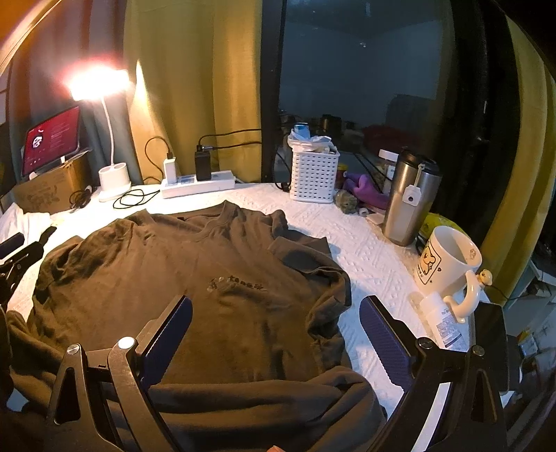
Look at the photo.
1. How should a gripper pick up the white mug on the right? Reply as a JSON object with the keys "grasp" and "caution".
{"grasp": "hold it by the handle or around the body", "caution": "keep it upright in case there is liquid inside, and avoid knocking the items next to it"}
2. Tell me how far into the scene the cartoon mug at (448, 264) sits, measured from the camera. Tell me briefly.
It's roughly 8.4 inches from the lens.
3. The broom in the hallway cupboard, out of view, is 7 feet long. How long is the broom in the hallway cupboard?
7 feet
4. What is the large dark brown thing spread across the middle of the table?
A piece of cloth, possibly a garment
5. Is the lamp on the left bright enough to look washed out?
Yes, it's overexposed
